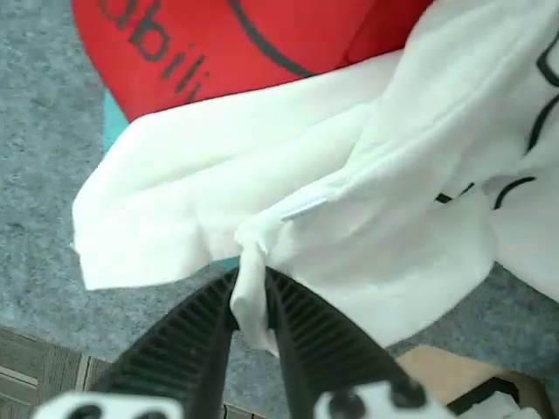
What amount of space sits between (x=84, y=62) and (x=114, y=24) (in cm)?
10.4

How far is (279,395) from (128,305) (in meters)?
0.115

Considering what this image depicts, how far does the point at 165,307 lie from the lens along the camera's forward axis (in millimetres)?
252

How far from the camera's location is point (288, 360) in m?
0.098

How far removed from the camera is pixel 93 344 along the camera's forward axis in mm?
269

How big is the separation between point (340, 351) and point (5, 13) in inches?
10.25

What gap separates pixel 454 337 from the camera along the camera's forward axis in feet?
0.764

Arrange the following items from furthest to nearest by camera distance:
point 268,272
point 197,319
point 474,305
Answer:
1. point 474,305
2. point 268,272
3. point 197,319

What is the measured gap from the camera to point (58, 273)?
0.259m

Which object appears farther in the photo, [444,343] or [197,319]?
[444,343]

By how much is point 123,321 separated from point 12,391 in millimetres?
1345

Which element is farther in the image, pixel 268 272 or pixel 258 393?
pixel 258 393

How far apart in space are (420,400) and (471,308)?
178mm

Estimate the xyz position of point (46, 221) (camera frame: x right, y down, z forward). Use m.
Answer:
(-0.146, 0.007, 0.251)

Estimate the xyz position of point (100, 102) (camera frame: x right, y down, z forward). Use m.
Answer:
(-0.102, -0.062, 0.228)

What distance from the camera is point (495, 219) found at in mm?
184

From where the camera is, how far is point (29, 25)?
224 millimetres

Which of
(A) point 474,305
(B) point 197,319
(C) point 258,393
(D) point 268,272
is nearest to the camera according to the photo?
(B) point 197,319

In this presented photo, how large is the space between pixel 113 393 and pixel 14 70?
22.8cm

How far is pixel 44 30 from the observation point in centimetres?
22.3

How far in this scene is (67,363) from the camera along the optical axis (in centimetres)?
118.5

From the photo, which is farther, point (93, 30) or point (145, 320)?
point (145, 320)

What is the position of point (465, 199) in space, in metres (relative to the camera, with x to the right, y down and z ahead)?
(0.084, -0.005, 0.178)
